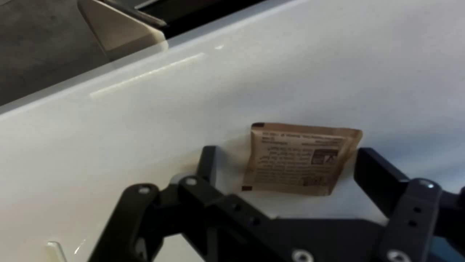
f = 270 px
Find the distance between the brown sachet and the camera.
Maybe 0.153 m.
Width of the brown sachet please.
0.055 m or so.
